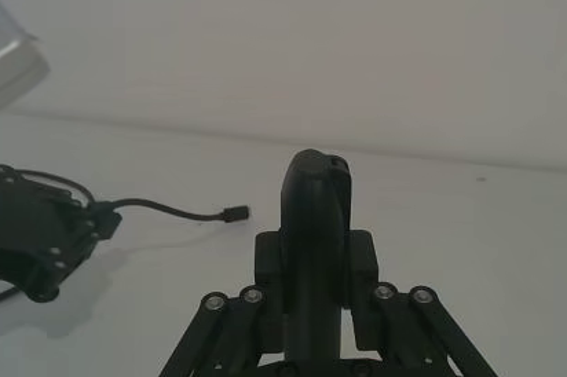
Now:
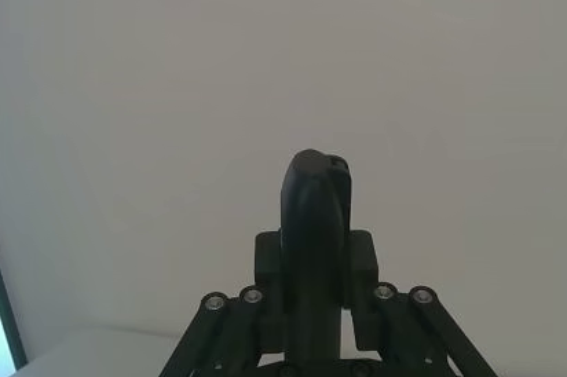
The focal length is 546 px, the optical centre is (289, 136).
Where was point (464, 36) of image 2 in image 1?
out of view
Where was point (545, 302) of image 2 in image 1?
[337, 69]
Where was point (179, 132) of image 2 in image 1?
out of view
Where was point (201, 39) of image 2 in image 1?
out of view
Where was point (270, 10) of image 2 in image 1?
out of view
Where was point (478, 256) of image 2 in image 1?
[282, 18]
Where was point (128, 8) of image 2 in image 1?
out of view
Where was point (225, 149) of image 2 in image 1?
out of view
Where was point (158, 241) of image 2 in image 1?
out of view
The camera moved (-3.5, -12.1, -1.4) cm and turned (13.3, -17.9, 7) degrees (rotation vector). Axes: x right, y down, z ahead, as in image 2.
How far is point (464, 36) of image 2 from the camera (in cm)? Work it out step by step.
In image 1: out of view, so can't triangulate
Estimated depth: about 49.4 cm
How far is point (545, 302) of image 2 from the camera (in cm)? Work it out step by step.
In image 1: (337, 69)
Lens distortion: small
Corrected for the turn = (337, 69) rotated by (-13.3, 17.9, -7) degrees = (518, 180)
Parallax in y = 180 - 302 = -122 px
Pixels from centre = 180 - 136 = 44 px
Depth = (focal length * move down - pixels from centre * move ahead) / parallax = (546 * (-12.1) - 44 * (-1.4)) / (-122) = (-6606.6 - (-61.6)) / (-122) = -6545 / (-122) = 53.6 cm
